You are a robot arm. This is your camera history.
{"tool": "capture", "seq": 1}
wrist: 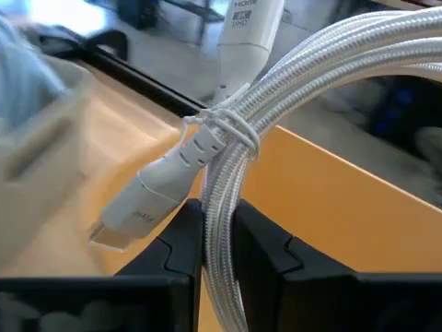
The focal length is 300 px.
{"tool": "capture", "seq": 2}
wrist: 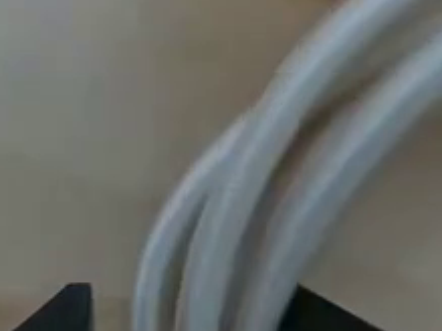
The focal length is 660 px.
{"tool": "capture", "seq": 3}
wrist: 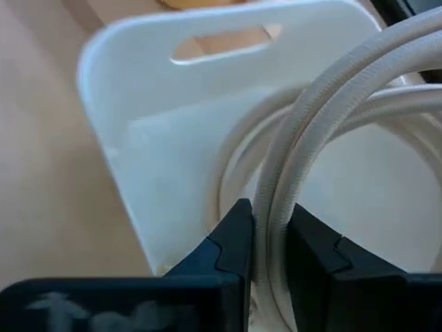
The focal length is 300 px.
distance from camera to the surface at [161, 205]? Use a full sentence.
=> From the viewpoint of this photo, the surface at [161, 205] is 16.4 centimeters away.
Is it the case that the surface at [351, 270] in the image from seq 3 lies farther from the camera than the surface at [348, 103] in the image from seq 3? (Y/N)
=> N
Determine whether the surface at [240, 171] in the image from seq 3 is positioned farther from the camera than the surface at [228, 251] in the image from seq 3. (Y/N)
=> Y
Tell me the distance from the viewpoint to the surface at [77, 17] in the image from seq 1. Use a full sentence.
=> The picture puts the surface at [77, 17] in the image from seq 1 at a depth of 276.0 centimeters.
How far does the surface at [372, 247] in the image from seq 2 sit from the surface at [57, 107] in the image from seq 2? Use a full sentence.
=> Taking depth into account, the surface at [57, 107] in the image from seq 2 and the surface at [372, 247] in the image from seq 2 are 6.1 centimeters apart.
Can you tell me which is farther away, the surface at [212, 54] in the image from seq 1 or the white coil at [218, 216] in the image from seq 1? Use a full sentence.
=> Seen from the camera, of the surface at [212, 54] in the image from seq 1 and the white coil at [218, 216] in the image from seq 1 the further one is the surface at [212, 54] in the image from seq 1.
